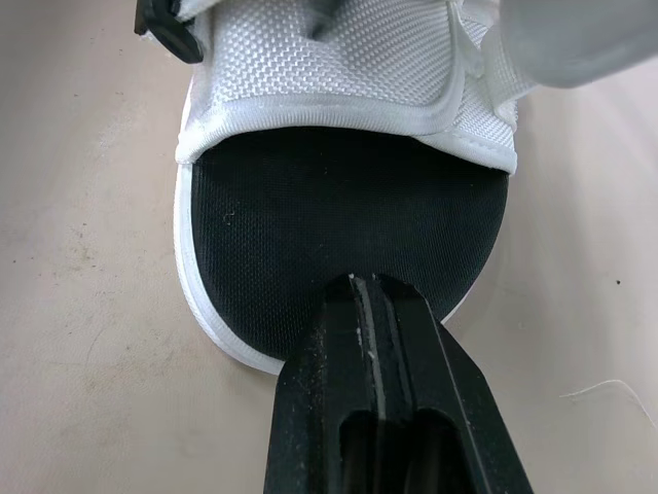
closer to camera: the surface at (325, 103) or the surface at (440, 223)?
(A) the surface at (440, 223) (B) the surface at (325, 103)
(B)
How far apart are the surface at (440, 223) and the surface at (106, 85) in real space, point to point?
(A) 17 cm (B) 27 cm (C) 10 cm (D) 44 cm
(C)
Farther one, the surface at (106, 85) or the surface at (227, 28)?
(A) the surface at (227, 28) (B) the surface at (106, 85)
(B)
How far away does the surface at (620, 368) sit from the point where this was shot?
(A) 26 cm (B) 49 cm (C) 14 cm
(C)
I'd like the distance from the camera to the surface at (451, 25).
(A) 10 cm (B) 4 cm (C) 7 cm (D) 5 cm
(A)
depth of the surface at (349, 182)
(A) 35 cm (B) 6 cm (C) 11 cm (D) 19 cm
(C)
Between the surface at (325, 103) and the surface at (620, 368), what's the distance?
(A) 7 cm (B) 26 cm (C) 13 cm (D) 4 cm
(C)
